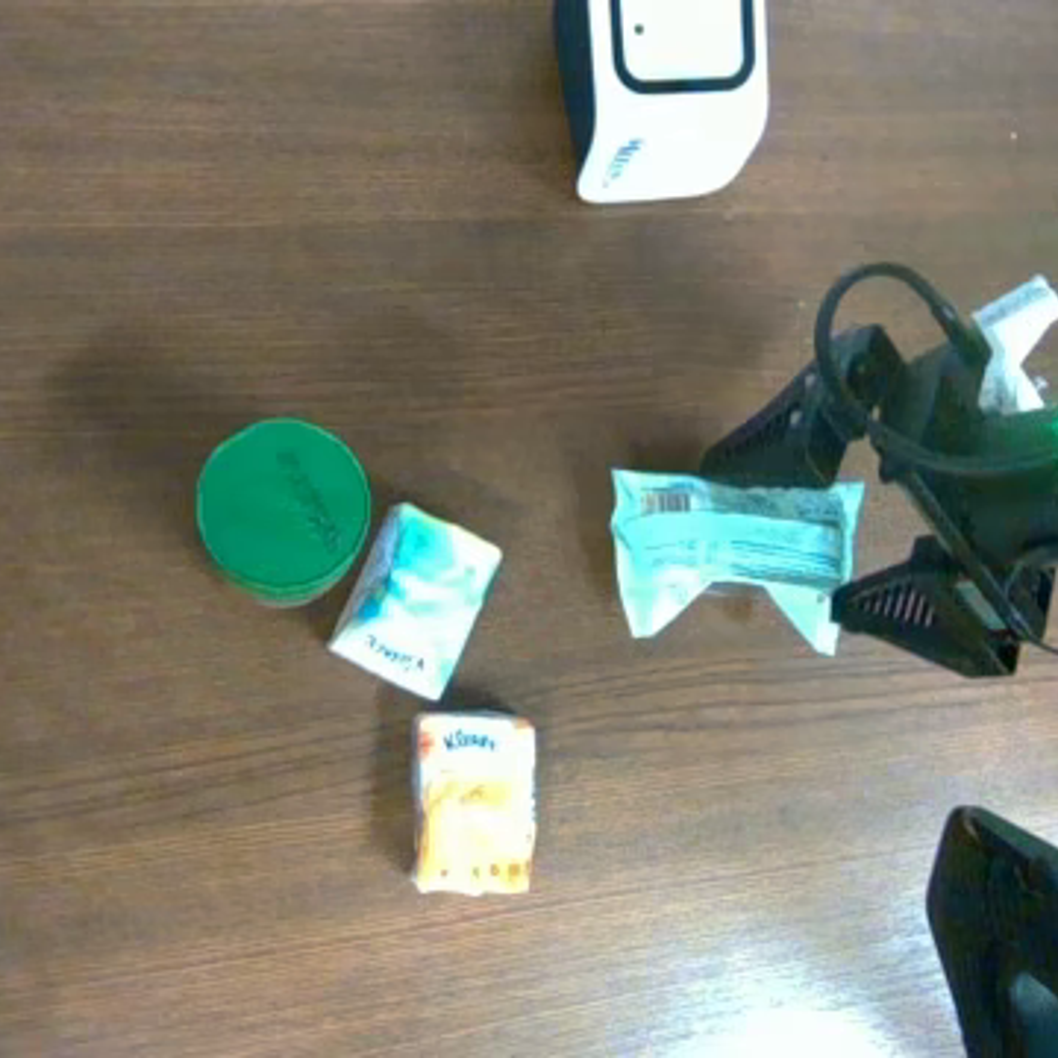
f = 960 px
Would you mind estimating how wide the green screw lid at x=283, y=498 is?
Around 63 millimetres

